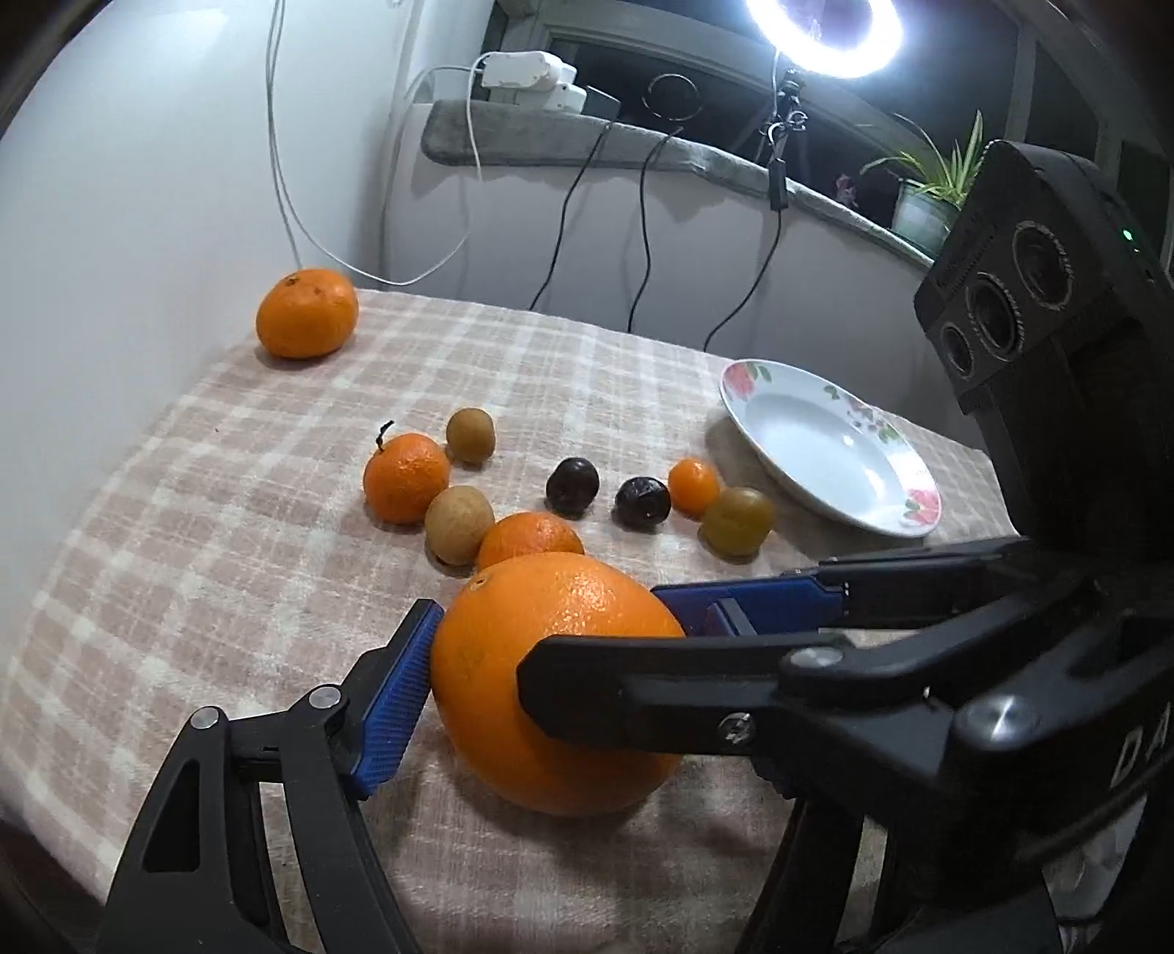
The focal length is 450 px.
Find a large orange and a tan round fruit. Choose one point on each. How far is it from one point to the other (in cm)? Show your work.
Large orange: at (307, 316), depth ~ 22.7 cm
Tan round fruit: at (458, 518), depth ~ 15.5 cm
Offset across the image ~ 17.0 cm
Depth offset = 22.7 - 15.5 = 7.2 cm
Distance = sqrt(offset across the image**2 + depth offset**2) = sqrt(17.0**2 + 7.2**2) = 18.5 cm
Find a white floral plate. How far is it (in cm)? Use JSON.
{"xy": [829, 445], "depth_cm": 29.4}
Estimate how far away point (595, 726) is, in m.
0.066
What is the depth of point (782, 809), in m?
0.113
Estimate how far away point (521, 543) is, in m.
0.143
